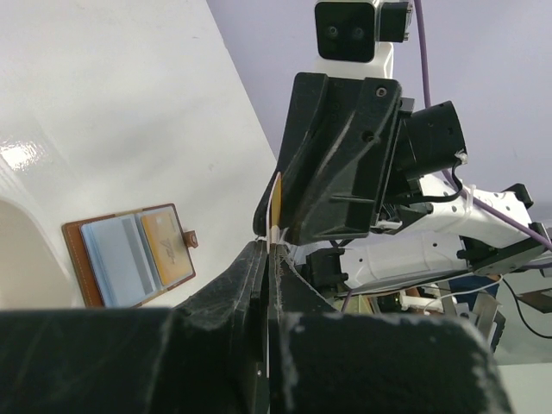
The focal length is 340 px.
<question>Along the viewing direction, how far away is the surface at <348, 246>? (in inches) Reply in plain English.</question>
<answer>The camera is separated from the surface at <348, 246> by 23.8 inches.</answer>
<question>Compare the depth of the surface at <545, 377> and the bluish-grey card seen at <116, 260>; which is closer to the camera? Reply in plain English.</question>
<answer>Comparing how far the surface at <545, 377> and the bluish-grey card seen at <116, 260> are from the camera, the nearer is the bluish-grey card seen at <116, 260>.</answer>
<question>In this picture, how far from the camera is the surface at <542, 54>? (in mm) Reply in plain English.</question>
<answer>In camera coordinates, the surface at <542, 54> has a depth of 675 millimetres.</answer>
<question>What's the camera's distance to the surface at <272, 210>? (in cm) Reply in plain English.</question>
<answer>Measured from the camera, the surface at <272, 210> is 16.2 centimetres away.</answer>
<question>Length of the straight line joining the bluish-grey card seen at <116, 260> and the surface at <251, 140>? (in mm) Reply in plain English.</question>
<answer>The real-world distance between the bluish-grey card seen at <116, 260> and the surface at <251, 140> is approximately 468 millimetres.</answer>
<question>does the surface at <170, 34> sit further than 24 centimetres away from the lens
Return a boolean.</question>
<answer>true</answer>
